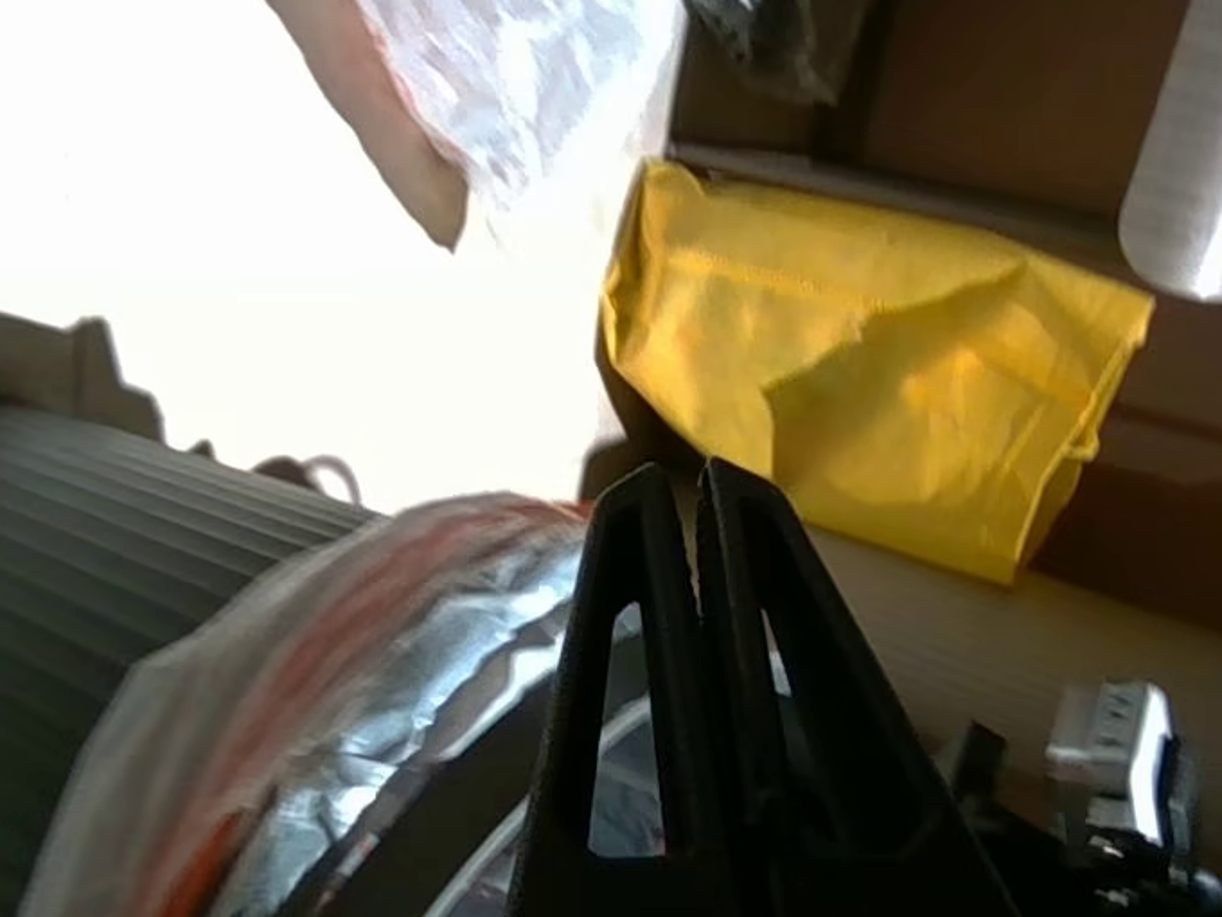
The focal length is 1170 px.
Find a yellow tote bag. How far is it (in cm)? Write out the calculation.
Position in the image: (872, 362)
Edges: (605, 280), (1097, 444)
Size in pixels = √((1097 - 605)² + (444 - 280)²) = 519 px
True size ≈ 34.5 cm
Depth = focal length · true size / size in pixels = 1170 · 34.5 / 519 = 77.8 cm
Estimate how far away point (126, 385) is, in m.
0.501
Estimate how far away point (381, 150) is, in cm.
58.4
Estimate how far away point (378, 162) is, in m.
0.584
